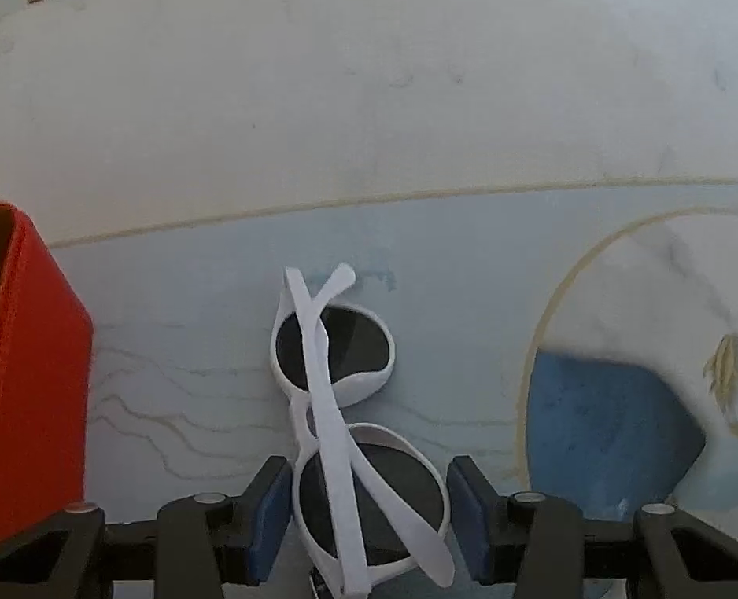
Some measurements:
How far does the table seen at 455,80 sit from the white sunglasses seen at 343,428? 23cm
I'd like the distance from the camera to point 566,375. 20cm
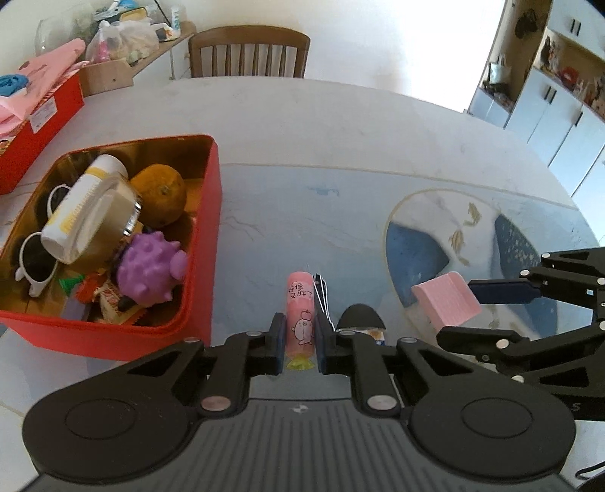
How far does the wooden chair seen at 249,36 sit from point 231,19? 13cm
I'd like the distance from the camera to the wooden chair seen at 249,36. 82cm
